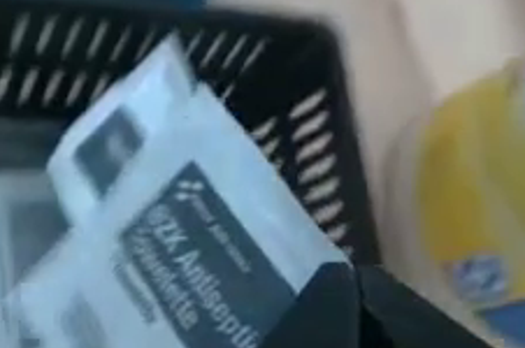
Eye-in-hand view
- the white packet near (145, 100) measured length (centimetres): 5
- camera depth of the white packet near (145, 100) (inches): 8
